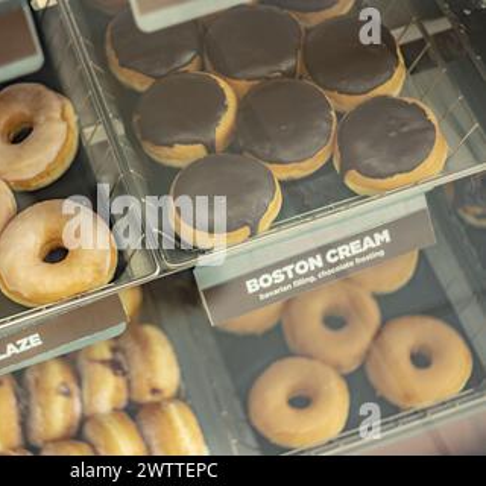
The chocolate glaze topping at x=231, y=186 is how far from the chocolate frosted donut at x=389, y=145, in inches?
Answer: That's roughly 5 in.
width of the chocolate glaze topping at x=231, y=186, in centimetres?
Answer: About 8 cm.
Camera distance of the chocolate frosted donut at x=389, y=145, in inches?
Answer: That's 36 in.
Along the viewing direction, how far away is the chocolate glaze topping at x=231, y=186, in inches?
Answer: 36 in.
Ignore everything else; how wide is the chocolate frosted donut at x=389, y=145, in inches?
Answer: 3 in or so.
